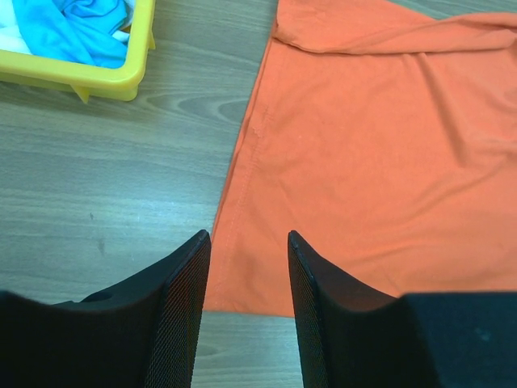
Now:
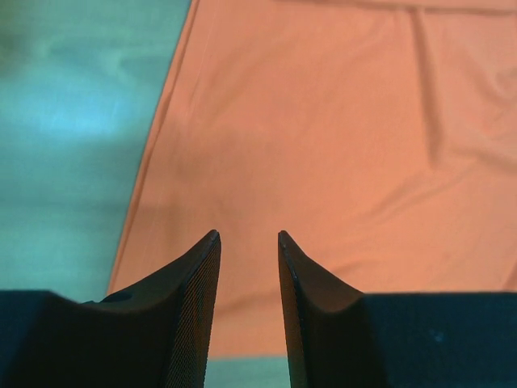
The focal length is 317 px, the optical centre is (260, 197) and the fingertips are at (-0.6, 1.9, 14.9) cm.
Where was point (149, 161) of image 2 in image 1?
[235, 163]
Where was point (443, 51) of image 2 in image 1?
[448, 79]
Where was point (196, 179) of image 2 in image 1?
[267, 175]
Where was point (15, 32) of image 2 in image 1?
[161, 98]
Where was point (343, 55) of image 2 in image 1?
[368, 87]
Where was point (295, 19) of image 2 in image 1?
[329, 66]
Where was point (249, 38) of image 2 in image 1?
[299, 80]
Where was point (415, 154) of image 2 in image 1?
[442, 156]
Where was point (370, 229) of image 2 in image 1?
[414, 216]
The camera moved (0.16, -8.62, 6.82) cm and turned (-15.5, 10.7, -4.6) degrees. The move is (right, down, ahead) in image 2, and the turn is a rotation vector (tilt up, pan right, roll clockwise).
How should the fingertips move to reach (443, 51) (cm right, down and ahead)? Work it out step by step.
Match in image 1: (448, 79)
Lens distortion: small
Corrected for the turn = (448, 79) rotated by (15.5, -10.7, 4.6) degrees = (407, 0)
Parallax in y = 0 - 51 = -51 px
Pixels from centre = 0 - 197 = -197 px
Depth = (focal length · move down - pixels from centre · move ahead) / parallax = (317 · (-8.62) - (-197) · 6.82) / (-51) = (-2732.54 - (-1343.54)) / (-51) = -1389 / (-51) = 27.2 cm
Right of the camera ≈ 15.8 cm
Down from the camera ≈ -12.8 cm
Offset = (right, down, depth) - fingertips = (15.8, -12.8, 27.2) - (-0.6, 1.9, 14.9) = (16.4, -14.7, 12.3) cm
Is that point where the fingertips would close? no
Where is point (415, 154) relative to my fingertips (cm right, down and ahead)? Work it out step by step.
Match in image 1: (442, 156)
Lens distortion: small
Corrected for the turn = (442, 156) rotated by (15.5, -10.7, 4.6) degrees = (385, 84)
Parallax in y = 84 - 154 = -70 px
Pixels from centre = 84 - 197 = -113 px
Depth = (focal length · move down - pixels from centre · move ahead) / parallax = (317 · (-8.62) - (-113) · 6.82) / (-70) = (-2732.54 - (-770.66)) / (-70) = -1961.88 / (-70) = 28.0 cm
Right of the camera = (x - centre x) · depth / focal length = (415 - 260) · 28.0 / 317 = 13.7 cm
Down from the camera = (y - centre y) · depth / focal length = (154 - 197) · 28.0 / 317 = -3.8 cm
Offset = (right, down, depth) - fingertips = (13.7, -3.8, 28.0) - (-0.6, 1.9, 14.9) = (14.3, -5.7, 13.1) cm
Is that point where the fingertips would close? no
